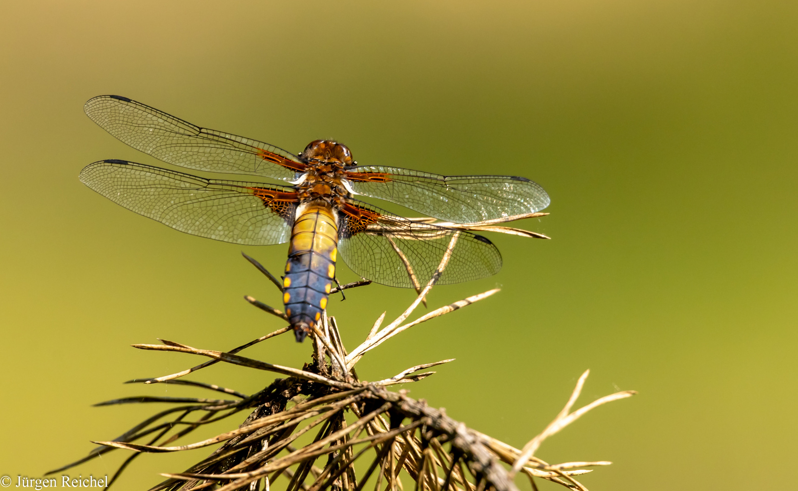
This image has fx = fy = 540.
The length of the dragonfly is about 2.7 in.
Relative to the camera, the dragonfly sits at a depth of 3.4 in.
